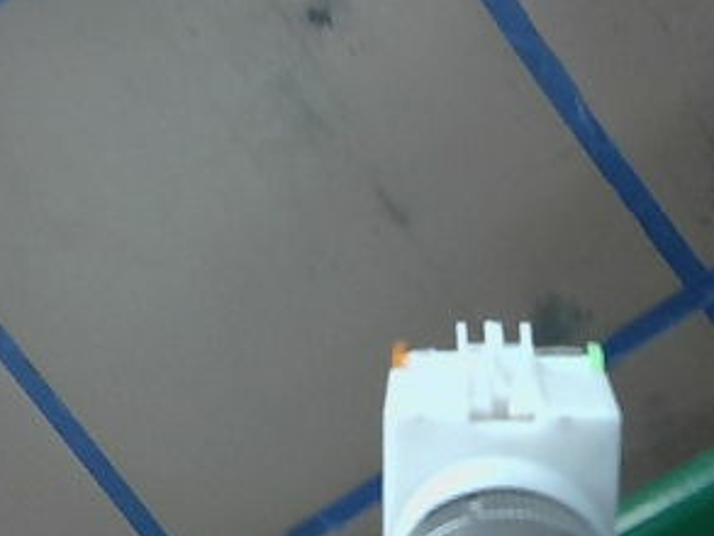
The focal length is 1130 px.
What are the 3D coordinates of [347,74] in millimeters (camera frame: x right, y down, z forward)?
(-3, -70, 404)

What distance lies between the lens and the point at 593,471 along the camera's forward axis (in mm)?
147

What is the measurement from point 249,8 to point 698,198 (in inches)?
6.88

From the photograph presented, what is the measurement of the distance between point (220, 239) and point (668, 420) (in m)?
0.182

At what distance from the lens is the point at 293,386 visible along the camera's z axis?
44.0 cm

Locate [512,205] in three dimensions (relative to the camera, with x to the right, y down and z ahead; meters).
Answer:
(0.057, -0.023, 0.408)

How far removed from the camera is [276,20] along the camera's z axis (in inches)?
15.87

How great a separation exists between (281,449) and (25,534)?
0.115m

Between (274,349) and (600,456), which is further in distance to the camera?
(274,349)

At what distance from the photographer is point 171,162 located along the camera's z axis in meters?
0.423

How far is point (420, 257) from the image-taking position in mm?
419

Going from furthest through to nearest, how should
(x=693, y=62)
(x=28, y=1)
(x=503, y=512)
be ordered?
(x=28, y=1) → (x=693, y=62) → (x=503, y=512)

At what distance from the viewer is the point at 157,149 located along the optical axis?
422 mm

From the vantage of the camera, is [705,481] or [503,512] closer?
[503,512]

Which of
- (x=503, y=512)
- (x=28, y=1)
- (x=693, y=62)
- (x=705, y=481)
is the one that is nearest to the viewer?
(x=503, y=512)

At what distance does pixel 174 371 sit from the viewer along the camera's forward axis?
1.461 ft

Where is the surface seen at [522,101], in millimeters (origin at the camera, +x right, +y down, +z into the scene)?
(59, -60, 398)

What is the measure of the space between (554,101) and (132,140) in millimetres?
156

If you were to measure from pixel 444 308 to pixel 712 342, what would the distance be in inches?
3.91

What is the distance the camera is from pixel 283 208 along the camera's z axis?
42.1cm

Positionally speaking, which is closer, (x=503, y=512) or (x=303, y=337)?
(x=503, y=512)

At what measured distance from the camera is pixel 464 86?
0.399 m

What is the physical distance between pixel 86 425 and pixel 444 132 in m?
0.185
